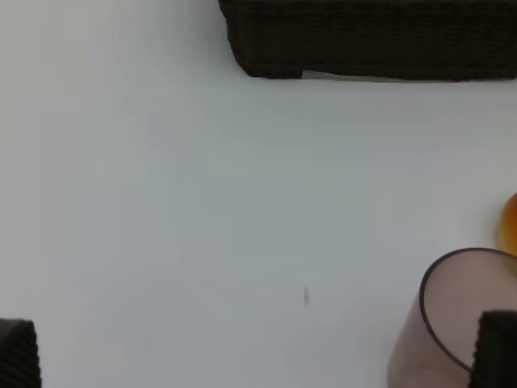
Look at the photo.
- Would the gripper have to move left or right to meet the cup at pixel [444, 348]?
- right
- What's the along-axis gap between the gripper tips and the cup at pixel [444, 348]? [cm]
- 13.8 cm
